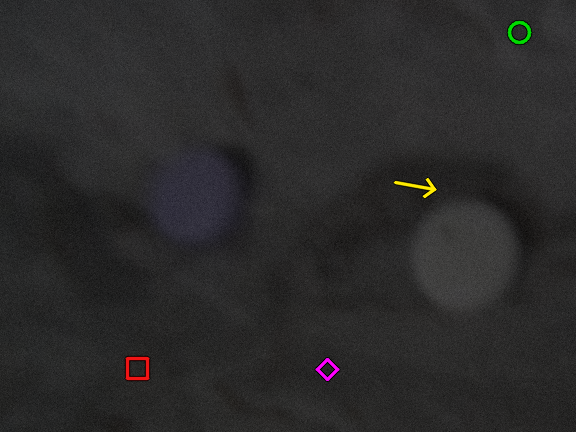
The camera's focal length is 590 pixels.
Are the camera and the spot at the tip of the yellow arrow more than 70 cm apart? No.
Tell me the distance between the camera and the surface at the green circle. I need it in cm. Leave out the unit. 30.6
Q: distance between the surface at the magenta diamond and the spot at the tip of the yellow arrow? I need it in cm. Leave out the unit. 9.7
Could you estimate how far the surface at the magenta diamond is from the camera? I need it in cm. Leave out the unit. 27.3
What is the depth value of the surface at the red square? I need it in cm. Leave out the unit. 31.4
